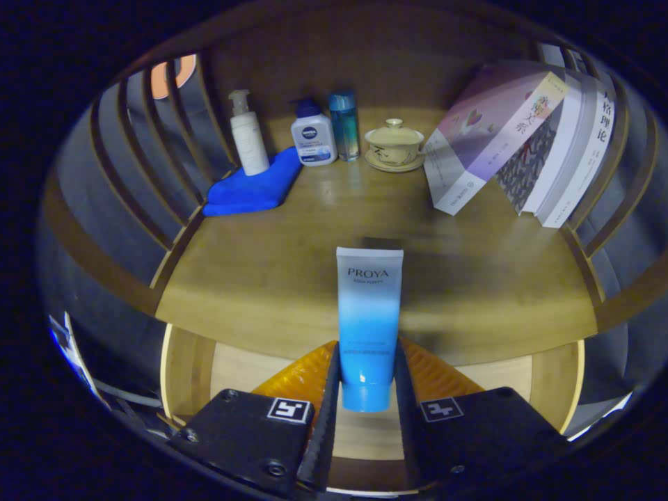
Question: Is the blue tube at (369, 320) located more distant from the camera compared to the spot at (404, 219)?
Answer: No.

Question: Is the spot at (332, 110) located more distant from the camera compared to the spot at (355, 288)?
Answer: Yes.

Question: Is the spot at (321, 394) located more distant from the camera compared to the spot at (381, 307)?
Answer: No.

